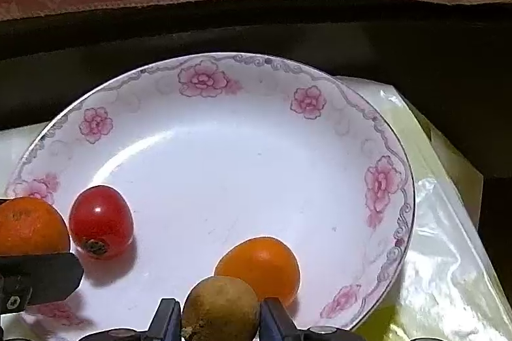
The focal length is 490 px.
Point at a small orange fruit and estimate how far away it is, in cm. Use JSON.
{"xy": [258, 268], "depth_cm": 17.4}
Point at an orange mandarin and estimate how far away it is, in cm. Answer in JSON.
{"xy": [25, 225], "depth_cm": 16.5}
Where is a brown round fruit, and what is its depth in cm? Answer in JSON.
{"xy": [219, 317], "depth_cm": 13.5}
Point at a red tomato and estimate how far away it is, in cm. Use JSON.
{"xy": [102, 220], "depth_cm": 20.0}
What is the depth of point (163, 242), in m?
0.221
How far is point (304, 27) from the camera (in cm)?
26.1
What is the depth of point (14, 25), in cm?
26.1
